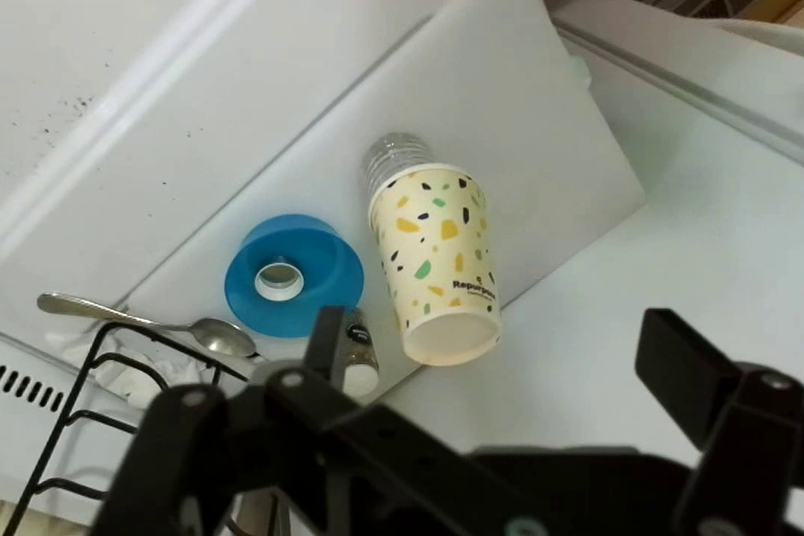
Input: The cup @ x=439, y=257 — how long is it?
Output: Best guess, 13.5 cm.
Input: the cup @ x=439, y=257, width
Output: Something like 6.9 cm.
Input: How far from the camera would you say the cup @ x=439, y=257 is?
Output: Depth: 33.0 cm.
